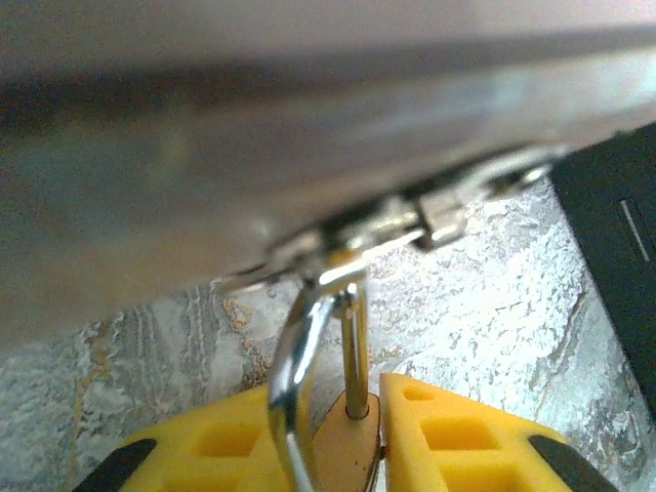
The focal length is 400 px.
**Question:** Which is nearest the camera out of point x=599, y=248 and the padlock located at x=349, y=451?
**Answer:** The padlock located at x=349, y=451

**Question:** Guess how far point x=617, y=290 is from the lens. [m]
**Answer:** 0.148 meters

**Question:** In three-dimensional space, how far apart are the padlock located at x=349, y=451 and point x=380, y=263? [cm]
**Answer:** 5.1 centimeters

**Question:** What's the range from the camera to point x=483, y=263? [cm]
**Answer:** 13.2 centimeters

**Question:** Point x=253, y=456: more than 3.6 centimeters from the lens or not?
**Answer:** Yes

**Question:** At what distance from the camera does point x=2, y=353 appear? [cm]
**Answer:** 7.4 centimeters

